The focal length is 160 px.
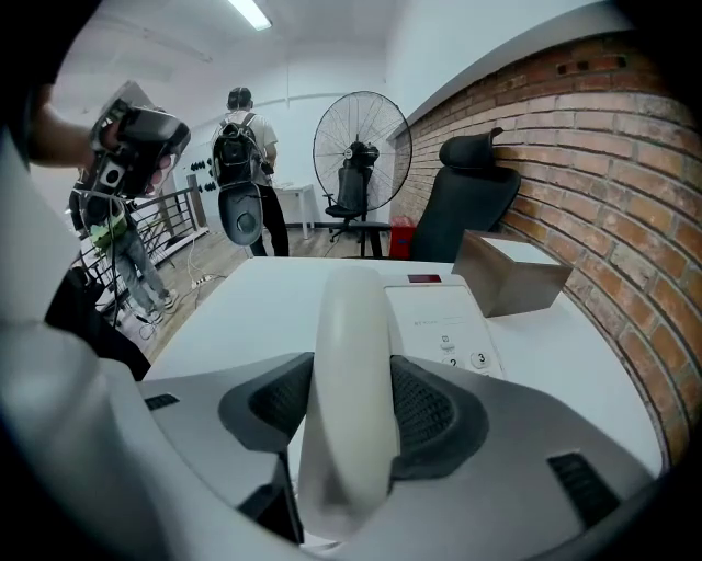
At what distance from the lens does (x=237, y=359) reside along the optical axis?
6.45 inches

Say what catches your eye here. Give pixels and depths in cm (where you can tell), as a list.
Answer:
- backpack (247, 165)
- handset (354, 363): 9.0 cm
- standing fan (361, 142)

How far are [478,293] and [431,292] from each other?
144 millimetres

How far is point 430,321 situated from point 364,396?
0.094 meters

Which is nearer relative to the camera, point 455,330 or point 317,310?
point 455,330

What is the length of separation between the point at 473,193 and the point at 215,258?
112.27 inches

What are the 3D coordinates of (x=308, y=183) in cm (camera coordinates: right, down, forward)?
(-70.2, -151.1, 240.4)

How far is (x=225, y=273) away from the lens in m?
1.679

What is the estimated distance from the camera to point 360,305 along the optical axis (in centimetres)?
11.1

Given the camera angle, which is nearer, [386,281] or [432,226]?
[386,281]

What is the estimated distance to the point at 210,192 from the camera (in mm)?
2576

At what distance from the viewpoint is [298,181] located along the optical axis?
94.27 inches

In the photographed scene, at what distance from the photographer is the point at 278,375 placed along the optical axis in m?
0.065

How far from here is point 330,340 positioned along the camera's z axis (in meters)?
0.099

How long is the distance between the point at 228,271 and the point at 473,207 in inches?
89.09

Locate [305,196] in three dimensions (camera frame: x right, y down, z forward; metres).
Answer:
(-0.766, -1.321, 2.486)

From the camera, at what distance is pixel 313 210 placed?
8.658ft

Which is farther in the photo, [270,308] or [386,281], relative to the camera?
[270,308]
